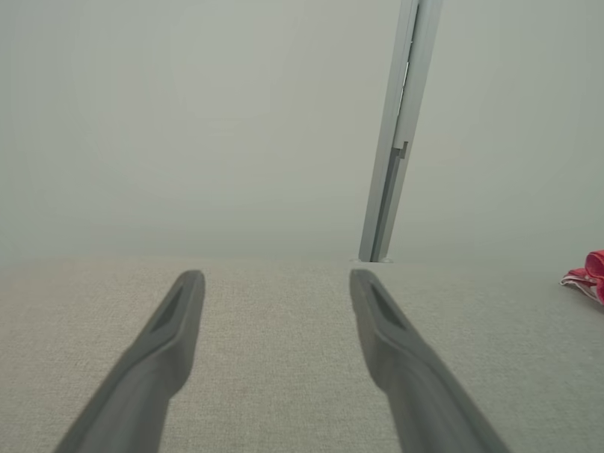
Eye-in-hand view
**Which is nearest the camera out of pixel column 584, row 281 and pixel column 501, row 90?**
pixel column 584, row 281

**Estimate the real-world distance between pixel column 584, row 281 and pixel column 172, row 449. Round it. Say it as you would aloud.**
twenty inches

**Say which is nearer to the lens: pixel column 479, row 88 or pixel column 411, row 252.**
pixel column 479, row 88

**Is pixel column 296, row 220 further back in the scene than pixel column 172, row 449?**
yes

